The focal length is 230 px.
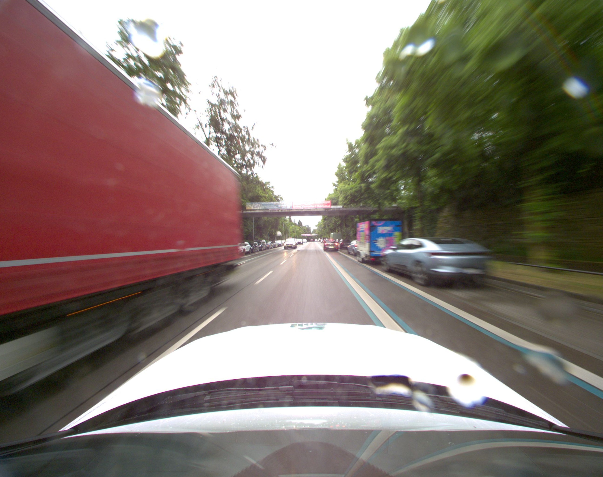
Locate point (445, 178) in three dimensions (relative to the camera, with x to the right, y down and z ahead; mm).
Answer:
(9867, -4096, 15959)

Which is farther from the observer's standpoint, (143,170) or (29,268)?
(143,170)

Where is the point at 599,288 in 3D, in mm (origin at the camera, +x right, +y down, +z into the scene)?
(6652, 1154, 5101)

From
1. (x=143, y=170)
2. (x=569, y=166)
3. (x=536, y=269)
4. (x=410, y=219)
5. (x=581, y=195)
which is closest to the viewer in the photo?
(x=143, y=170)

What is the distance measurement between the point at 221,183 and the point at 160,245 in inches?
133

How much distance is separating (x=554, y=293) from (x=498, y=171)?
12498 mm

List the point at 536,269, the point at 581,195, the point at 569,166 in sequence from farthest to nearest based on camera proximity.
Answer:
the point at 569,166 → the point at 581,195 → the point at 536,269

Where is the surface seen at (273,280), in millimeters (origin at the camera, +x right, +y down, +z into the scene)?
(-1164, 1569, 8243)

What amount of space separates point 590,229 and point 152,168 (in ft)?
54.2

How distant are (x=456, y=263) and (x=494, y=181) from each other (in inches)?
532

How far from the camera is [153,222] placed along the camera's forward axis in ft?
12.4

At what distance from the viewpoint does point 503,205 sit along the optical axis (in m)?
14.8

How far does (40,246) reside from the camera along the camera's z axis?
2214 mm

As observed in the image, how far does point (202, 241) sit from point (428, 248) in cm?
653

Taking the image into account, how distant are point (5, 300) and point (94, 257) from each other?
2.79ft

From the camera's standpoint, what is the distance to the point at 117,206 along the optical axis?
122 inches

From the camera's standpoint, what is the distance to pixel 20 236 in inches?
80.8

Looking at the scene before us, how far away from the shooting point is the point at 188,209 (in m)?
4.93

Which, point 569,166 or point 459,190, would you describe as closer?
point 569,166

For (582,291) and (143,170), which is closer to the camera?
(143,170)

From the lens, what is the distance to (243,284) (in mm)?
7705

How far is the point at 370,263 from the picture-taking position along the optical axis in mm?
13594

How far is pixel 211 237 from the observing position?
586 cm
